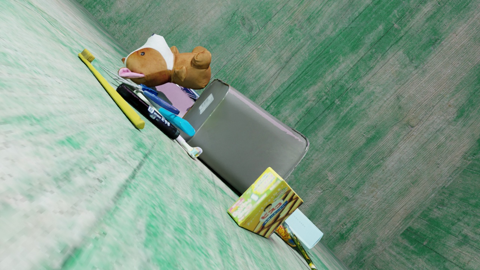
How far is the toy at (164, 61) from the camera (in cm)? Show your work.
Opposite edges: (122, 58), (209, 81)
Physical span ≈ 19.8 cm
Span in the image = √((209 − 122)² + (81 − 58)²) = 90 px
Focal length ≈ 340 px
Distance from the camera = focal length × physical span / span in the image = 340 × 19.8 / 90 = 74.8 cm
